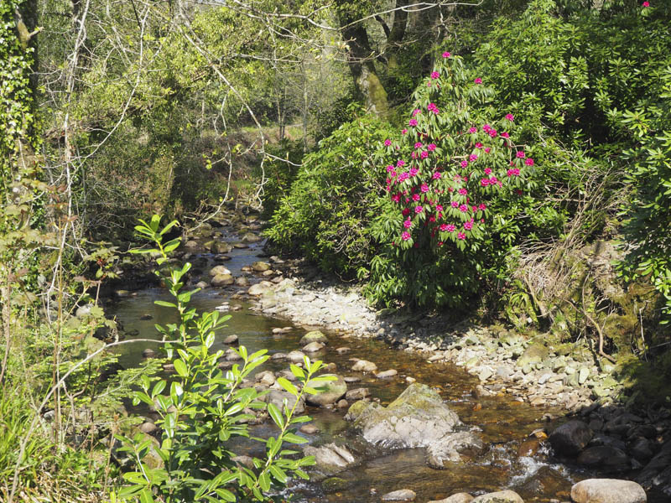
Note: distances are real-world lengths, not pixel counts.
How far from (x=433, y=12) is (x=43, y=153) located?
10.5 meters

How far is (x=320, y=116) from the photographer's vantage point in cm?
1534

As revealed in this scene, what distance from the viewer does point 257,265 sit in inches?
651

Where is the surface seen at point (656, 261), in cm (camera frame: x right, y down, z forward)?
(260, 8, 480)

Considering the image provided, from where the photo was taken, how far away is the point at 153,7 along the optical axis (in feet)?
15.4

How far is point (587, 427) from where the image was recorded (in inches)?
250

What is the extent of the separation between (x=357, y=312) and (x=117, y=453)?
694cm

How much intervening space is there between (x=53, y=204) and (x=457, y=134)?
6.83 m

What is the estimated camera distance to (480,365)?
8930 millimetres

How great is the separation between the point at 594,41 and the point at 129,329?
972 centimetres

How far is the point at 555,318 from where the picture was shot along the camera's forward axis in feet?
28.3

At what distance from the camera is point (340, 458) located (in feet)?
21.4

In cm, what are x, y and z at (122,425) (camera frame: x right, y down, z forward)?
(-152, 124, 423)

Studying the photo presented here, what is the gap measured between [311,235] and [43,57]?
267 inches

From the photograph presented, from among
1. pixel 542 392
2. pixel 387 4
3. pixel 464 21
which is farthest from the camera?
pixel 387 4

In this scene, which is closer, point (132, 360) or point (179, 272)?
point (179, 272)

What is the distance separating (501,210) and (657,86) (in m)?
2.73

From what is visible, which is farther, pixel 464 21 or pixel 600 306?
pixel 464 21

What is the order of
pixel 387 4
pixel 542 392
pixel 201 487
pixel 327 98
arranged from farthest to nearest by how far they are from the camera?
1. pixel 327 98
2. pixel 387 4
3. pixel 542 392
4. pixel 201 487

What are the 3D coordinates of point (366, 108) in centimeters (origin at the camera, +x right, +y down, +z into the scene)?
(72, -337, 1395)

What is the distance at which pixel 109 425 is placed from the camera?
382 centimetres

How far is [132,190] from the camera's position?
612 inches

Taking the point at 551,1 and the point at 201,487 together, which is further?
the point at 551,1
